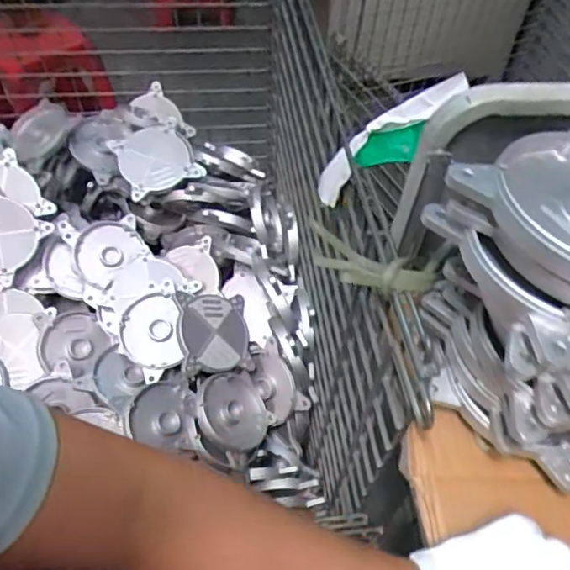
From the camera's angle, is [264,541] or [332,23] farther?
[332,23]

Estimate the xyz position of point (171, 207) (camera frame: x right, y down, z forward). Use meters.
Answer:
(-0.235, -0.161, 1.106)

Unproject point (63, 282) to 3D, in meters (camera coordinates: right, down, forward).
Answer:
(-0.419, -0.006, 1.008)

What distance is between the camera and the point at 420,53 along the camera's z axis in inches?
71.18

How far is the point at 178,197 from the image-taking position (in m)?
1.019

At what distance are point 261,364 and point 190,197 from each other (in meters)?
0.343

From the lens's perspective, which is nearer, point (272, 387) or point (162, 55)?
point (272, 387)

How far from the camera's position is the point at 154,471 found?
348 millimetres

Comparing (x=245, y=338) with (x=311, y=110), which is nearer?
(x=311, y=110)

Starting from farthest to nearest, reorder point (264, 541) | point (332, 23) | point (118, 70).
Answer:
point (332, 23) > point (118, 70) > point (264, 541)

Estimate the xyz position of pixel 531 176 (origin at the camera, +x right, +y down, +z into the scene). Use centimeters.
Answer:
(17.5, -7.7, 37.8)

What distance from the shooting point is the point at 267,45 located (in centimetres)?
113.7

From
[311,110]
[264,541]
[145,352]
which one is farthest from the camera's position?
[145,352]

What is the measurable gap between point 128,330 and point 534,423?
0.707 m

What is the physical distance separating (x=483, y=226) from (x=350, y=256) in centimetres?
12.6

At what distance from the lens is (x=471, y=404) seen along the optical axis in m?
0.453

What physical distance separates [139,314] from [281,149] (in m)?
0.526

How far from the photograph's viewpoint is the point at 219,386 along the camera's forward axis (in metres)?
0.924

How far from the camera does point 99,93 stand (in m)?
1.173

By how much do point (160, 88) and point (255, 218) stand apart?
41.4 cm

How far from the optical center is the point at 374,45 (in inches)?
68.50

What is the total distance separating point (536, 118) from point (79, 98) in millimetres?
1033

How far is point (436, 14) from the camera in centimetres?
180.9
